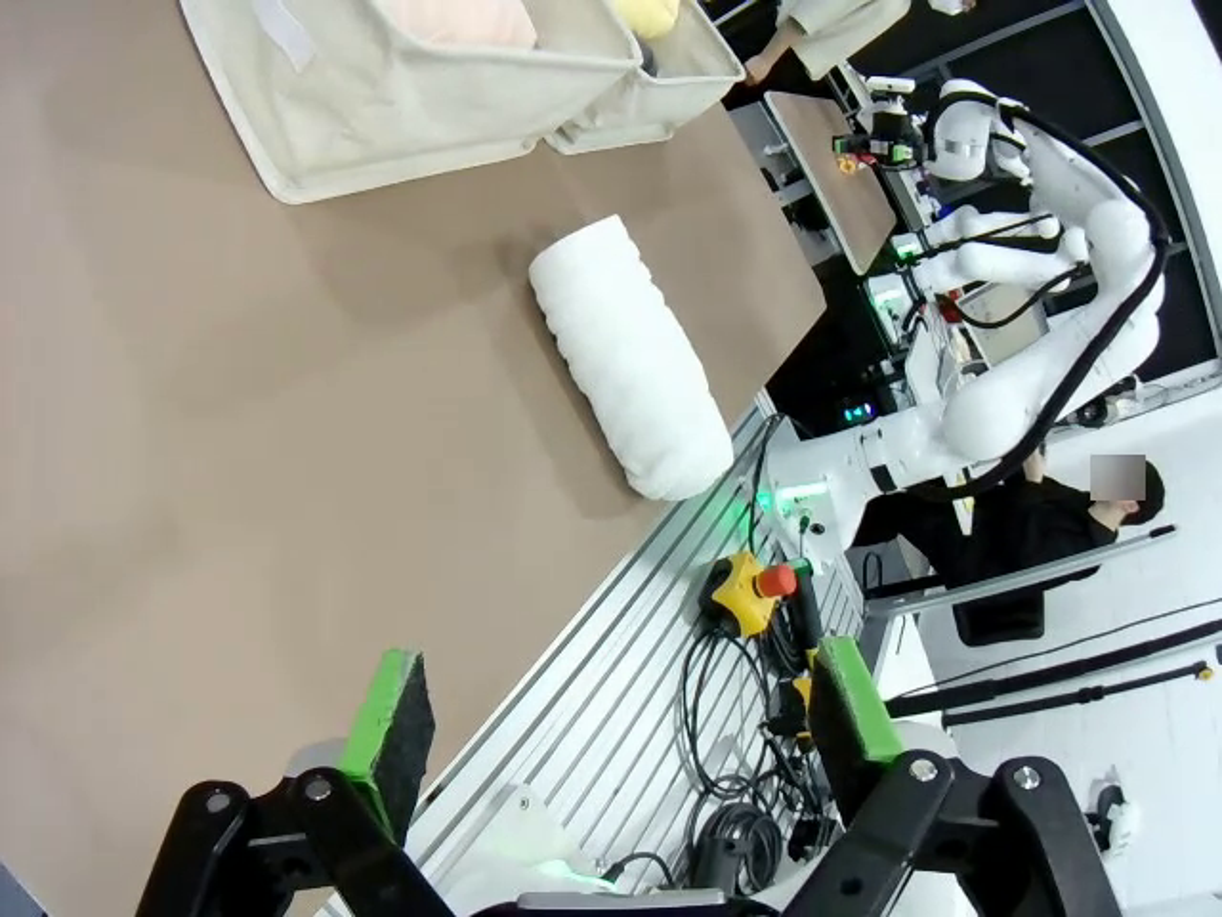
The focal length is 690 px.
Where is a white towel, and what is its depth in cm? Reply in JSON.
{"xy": [631, 352], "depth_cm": 48.3}
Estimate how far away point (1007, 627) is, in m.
2.32
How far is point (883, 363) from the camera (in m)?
1.95
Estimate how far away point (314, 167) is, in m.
0.35
